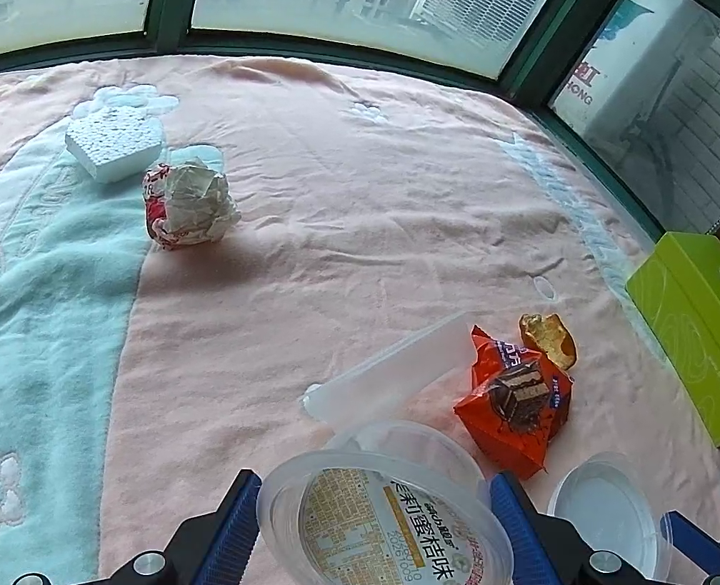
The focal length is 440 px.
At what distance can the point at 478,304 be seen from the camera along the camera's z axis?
30.7 cm

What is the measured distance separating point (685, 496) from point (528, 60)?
738 millimetres

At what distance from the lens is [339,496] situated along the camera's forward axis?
108mm

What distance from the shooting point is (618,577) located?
5.7 cm

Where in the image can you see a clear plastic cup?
(396, 546)

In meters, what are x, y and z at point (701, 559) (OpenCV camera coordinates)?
(0.200, 0.144, 0.160)

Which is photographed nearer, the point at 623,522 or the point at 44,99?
the point at 623,522

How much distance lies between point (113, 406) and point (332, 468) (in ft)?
0.417

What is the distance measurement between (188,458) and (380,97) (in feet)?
1.543

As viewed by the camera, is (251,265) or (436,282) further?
(436,282)

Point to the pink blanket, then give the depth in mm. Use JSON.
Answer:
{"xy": [303, 281], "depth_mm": 264}

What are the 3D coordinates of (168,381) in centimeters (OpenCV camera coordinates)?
(-9.2, 4.0, 19.4)

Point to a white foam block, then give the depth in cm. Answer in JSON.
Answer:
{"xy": [114, 142], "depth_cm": 26.2}

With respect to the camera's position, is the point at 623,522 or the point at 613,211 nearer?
the point at 623,522

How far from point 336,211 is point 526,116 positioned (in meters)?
0.589

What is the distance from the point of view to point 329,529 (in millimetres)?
108

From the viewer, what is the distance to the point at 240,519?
91 mm

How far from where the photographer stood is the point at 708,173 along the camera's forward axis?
0.891m

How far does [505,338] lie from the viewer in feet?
0.961

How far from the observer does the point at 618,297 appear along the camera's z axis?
1.310ft
